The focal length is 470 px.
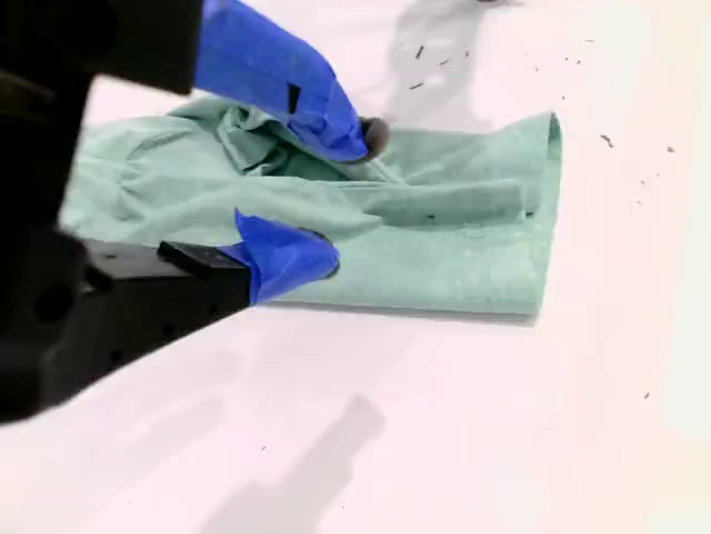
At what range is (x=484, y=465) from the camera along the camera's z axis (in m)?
0.18

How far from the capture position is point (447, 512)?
170 mm
